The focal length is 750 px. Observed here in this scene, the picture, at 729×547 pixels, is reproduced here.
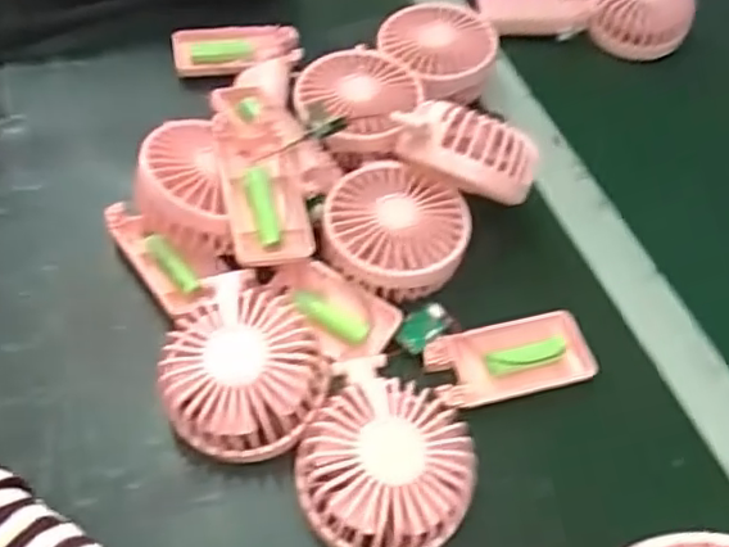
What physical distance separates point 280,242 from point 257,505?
0.142 meters

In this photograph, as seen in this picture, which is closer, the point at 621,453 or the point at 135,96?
the point at 621,453

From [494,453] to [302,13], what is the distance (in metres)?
0.410

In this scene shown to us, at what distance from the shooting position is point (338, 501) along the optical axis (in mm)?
359

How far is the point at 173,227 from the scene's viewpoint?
18.13 inches

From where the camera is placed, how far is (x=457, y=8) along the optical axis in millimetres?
570

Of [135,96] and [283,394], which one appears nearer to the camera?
[283,394]

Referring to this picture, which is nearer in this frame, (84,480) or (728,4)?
(84,480)

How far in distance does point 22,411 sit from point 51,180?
0.162 m

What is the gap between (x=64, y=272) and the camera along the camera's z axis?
0.460 metres

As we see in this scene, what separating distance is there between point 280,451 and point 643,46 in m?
0.467

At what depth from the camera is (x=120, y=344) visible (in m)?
0.439

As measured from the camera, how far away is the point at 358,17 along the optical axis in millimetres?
647

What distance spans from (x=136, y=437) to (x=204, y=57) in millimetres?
296

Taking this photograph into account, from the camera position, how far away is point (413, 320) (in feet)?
1.459

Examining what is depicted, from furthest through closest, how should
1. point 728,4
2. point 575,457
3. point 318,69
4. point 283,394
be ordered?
point 728,4
point 318,69
point 575,457
point 283,394

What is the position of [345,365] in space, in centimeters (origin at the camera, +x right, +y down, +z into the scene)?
(-1.0, 5.0, 41.3)

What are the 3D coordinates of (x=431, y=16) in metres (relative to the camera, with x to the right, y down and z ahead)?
(0.052, -0.198, 0.576)

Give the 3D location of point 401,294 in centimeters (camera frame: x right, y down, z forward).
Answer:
(2.2, 1.3, 45.4)

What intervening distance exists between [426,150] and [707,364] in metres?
0.217

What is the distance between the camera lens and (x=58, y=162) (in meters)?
0.512

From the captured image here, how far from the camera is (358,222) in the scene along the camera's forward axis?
17.93 inches

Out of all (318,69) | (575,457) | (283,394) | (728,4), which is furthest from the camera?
(728,4)
